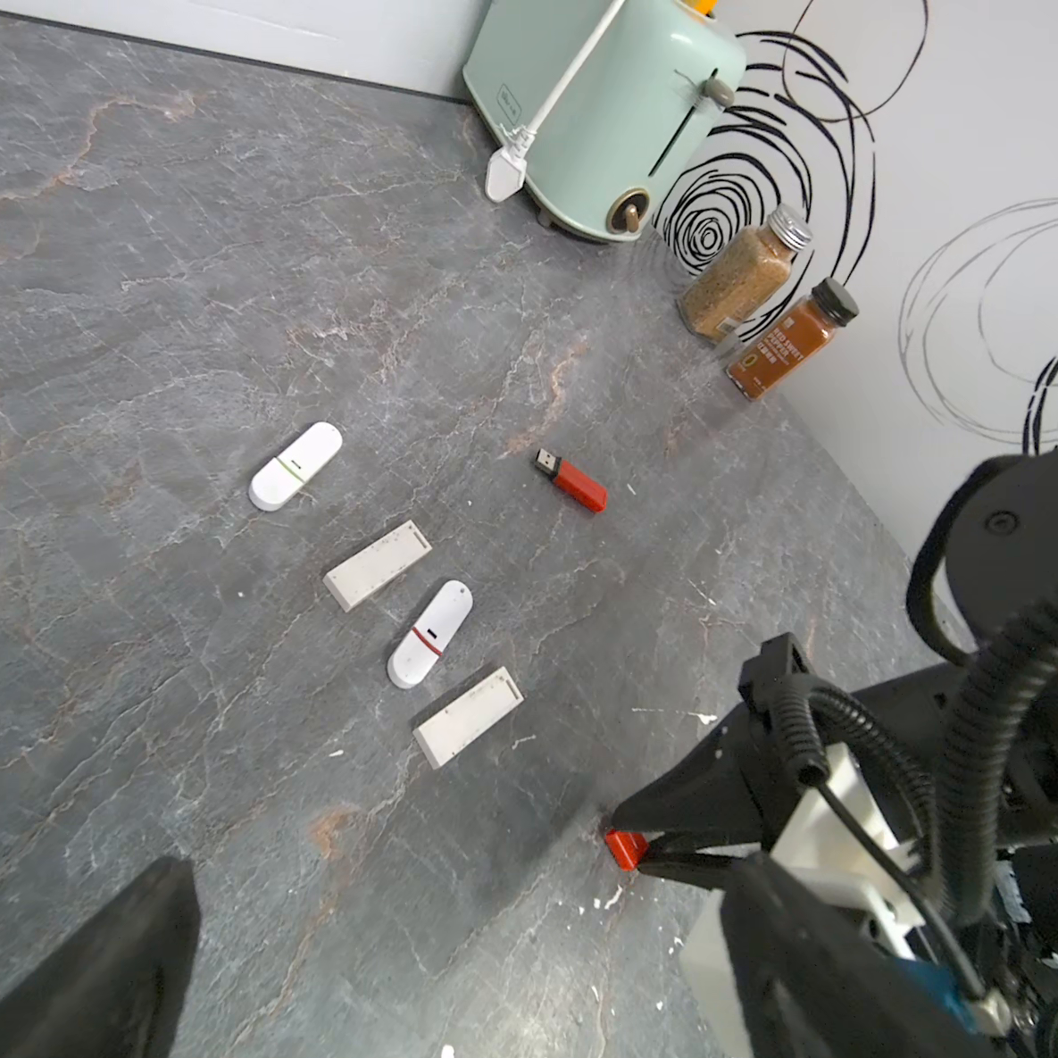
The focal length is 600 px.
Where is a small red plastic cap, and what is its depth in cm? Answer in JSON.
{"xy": [627, 845], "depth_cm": 27.6}
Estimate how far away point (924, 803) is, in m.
0.194
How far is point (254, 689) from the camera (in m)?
0.232
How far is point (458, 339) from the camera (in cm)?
40.2
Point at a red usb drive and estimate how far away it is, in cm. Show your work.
Position in the image: (567, 478)
Endpoints: (536, 454), (606, 505)
Apparent span = √((606 − 536)² + (505 − 454)²) = 87 px
Actual span ≈ 5.4 cm
Depth = focal length × actual span ÷ apparent span = 600 × 5.4 ÷ 87 = 37.2 cm
